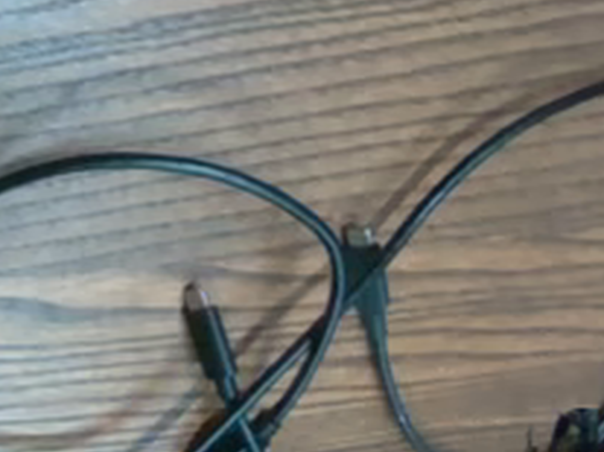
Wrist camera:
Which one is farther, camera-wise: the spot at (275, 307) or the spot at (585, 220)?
The spot at (585, 220).
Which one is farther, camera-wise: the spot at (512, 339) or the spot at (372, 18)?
The spot at (512, 339).
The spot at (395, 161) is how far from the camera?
0.332 m.
